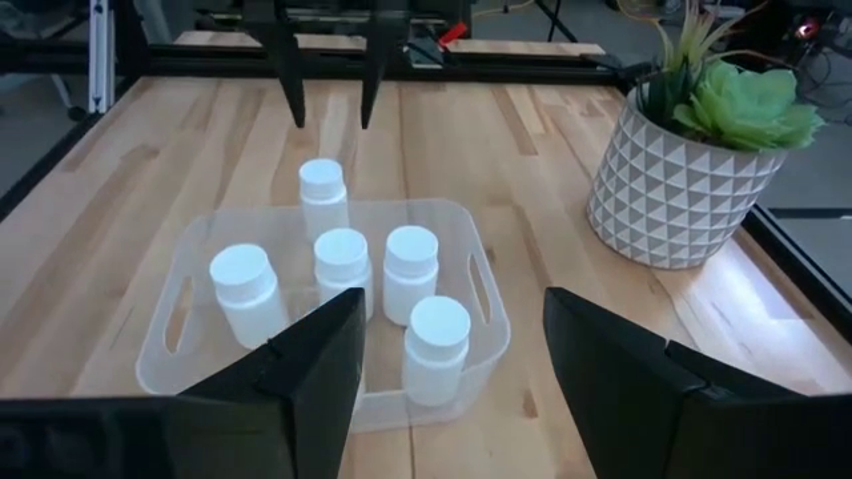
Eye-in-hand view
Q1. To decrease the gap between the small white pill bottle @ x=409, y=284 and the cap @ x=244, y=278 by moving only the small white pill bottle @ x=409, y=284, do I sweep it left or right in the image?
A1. Left

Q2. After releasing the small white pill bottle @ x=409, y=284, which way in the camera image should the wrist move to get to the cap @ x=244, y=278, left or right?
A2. Left

